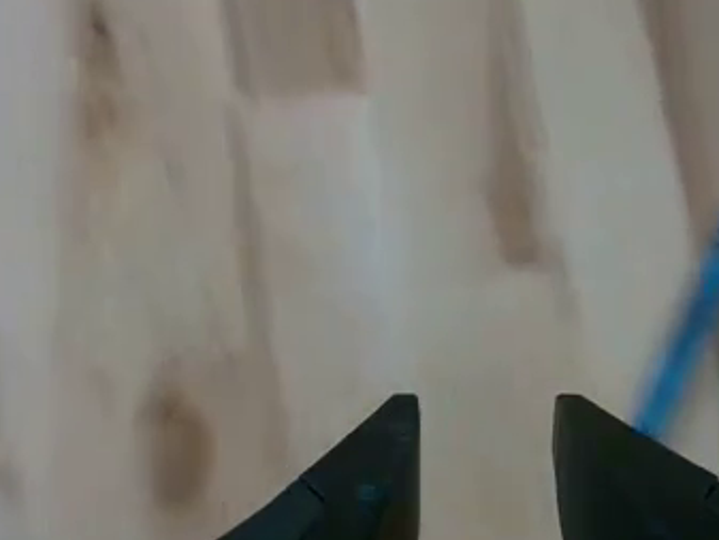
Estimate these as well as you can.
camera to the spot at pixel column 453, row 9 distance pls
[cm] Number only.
21.9
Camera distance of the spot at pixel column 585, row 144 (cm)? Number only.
20.5
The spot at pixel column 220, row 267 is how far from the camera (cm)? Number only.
20.8
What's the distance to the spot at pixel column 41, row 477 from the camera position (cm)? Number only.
20.0
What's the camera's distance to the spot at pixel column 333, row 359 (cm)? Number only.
19.9
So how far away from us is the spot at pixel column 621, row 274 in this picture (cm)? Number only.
19.5
